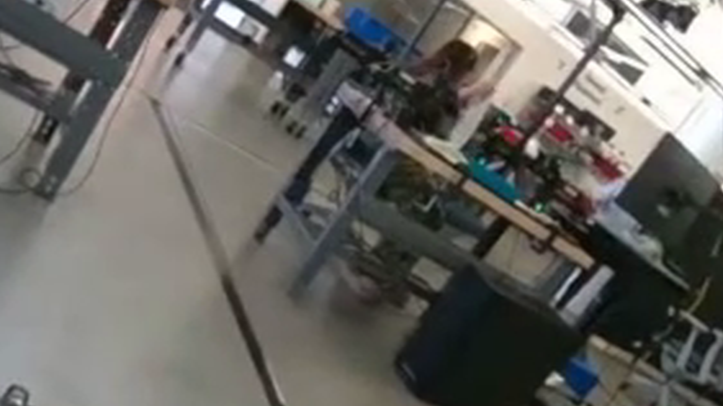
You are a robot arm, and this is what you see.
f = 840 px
How far does the spot at pixel [214, 209] lie from the point of view of this shot in feet?
The depth is 13.4 ft.
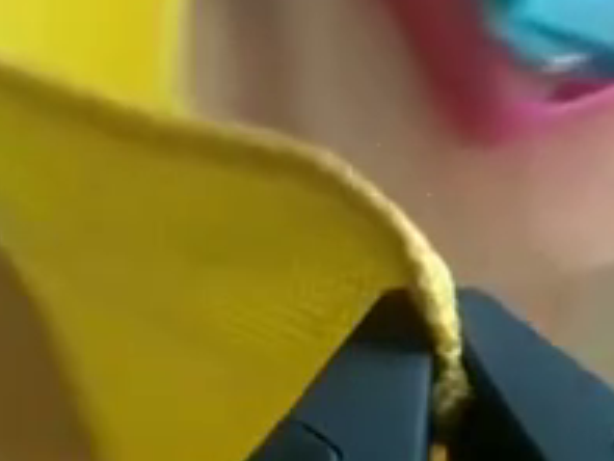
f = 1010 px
How far does the spot at pixel [453, 228] lie from the point of view of this shot in feet?
The depth is 1.6 ft.
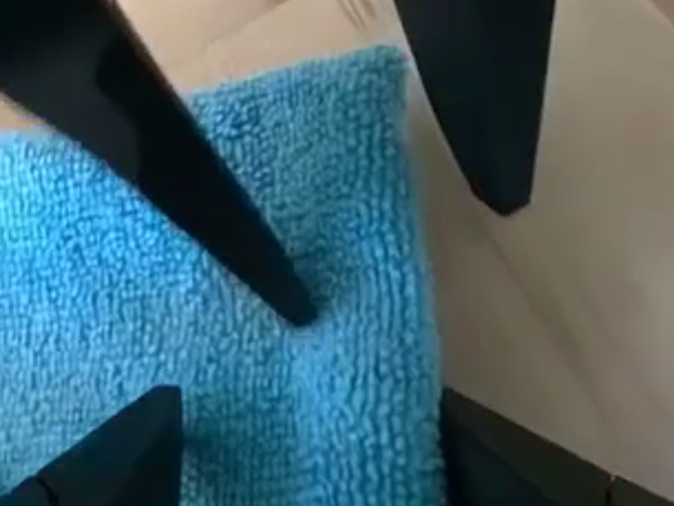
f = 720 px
How far does the spot at pixel [195, 485] lie from the point of view of this shot in feet?
The depth is 0.3 ft.
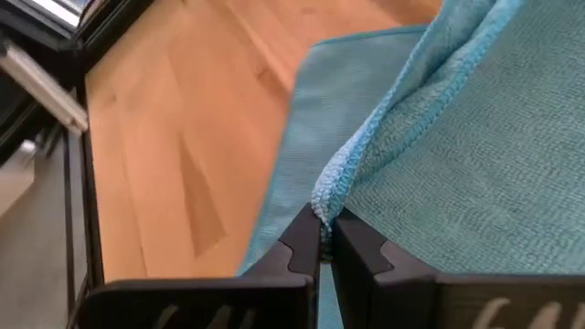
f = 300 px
How far does the spot at pixel [510, 168] lie from the point of view of this shot in feet?
The depth is 0.5 ft.
